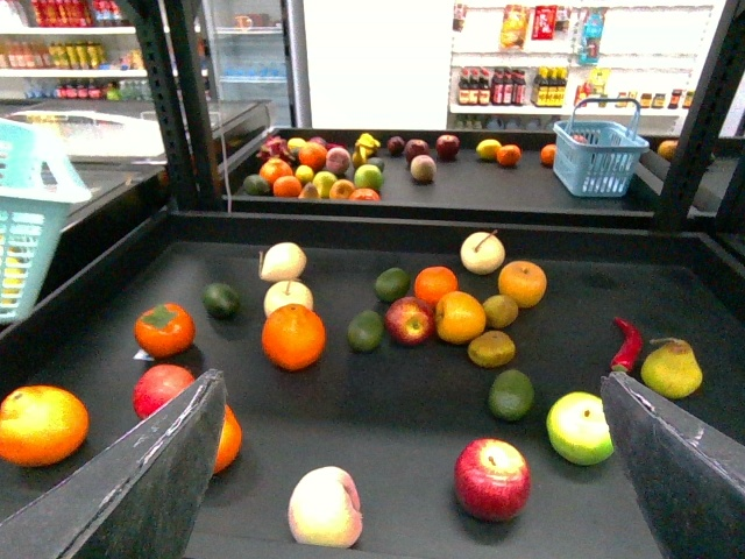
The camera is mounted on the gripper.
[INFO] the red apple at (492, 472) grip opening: 3.1 inches
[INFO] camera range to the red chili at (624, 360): 28.9 inches
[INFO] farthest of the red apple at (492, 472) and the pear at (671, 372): the pear
